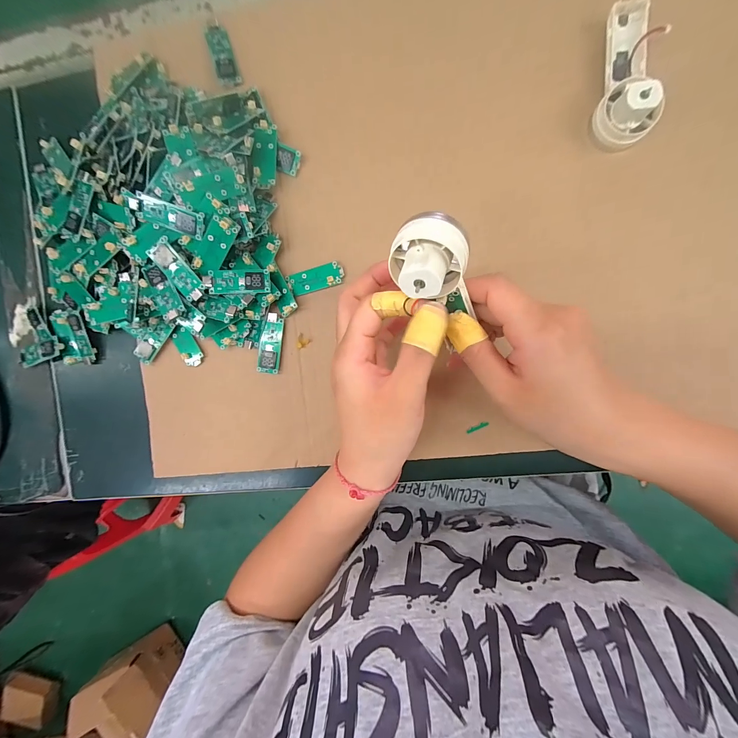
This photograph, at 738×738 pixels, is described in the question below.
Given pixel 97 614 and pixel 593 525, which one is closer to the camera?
pixel 593 525

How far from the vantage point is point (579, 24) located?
24.2 cm

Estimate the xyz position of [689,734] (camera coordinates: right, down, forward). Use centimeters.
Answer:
(12.6, 14.4, 12.6)

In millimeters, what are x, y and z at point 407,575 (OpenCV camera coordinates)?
(25, 132, 206)

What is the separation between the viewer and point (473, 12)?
0.827ft

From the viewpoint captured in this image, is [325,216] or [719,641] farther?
[325,216]

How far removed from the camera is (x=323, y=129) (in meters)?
0.27

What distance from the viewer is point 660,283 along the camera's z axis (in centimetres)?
24.9

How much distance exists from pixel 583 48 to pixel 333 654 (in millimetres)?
438

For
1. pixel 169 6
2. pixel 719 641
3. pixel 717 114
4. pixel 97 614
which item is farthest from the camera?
pixel 97 614

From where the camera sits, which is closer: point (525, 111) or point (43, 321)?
point (525, 111)

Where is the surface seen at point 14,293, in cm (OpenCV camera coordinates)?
(-34.2, -7.3, 31.0)

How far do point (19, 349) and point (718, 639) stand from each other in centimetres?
54.9

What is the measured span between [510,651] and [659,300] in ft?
0.86

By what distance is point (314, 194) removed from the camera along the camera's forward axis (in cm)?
27.4

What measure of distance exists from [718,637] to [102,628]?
5.285ft

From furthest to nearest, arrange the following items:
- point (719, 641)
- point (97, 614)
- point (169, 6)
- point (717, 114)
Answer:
point (97, 614) > point (169, 6) > point (717, 114) > point (719, 641)

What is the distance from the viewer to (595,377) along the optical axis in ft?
0.55

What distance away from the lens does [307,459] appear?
283mm

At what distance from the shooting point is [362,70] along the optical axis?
0.861ft

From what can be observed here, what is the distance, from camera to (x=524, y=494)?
0.30 meters

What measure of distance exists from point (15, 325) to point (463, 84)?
45.8 cm

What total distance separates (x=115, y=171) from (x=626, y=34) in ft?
1.29
